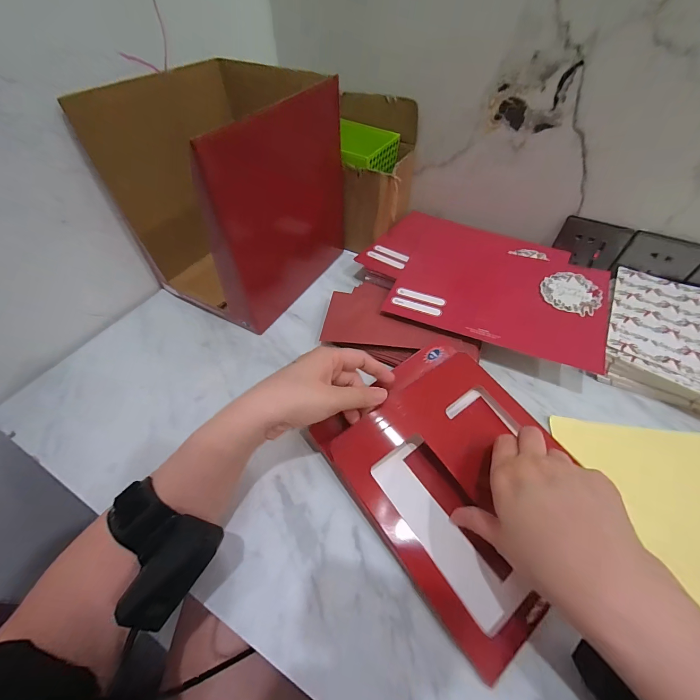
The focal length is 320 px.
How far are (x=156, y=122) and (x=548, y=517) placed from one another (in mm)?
588

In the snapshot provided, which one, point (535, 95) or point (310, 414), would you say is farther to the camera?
point (535, 95)

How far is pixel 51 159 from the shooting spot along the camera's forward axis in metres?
0.35

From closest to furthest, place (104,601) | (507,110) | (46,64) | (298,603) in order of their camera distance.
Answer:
(104,601), (298,603), (46,64), (507,110)

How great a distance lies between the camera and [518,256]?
0.47 meters

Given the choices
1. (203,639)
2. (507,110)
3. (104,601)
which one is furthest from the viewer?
(507,110)

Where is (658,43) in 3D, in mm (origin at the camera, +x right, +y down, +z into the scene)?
(312, -310, 326)

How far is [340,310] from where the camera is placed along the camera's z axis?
443 millimetres

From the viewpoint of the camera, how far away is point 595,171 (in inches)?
16.62

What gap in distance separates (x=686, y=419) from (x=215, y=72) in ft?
2.44

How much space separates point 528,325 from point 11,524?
754 millimetres

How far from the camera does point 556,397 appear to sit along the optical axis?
1.261 feet

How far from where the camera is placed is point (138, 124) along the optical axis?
1.313 ft

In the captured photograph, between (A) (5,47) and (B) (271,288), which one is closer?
(A) (5,47)

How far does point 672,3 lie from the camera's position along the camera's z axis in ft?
1.01

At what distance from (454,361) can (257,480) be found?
0.815ft

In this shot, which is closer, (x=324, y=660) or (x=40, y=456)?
(x=324, y=660)

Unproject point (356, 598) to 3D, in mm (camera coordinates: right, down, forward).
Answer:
(5, 204, 264)

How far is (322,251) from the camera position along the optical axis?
23.03 inches

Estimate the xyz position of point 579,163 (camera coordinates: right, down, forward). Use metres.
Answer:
(0.304, -0.246, 0.426)

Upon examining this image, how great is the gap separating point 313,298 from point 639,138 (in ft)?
1.46

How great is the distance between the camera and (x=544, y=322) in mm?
392

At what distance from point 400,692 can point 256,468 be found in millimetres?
207
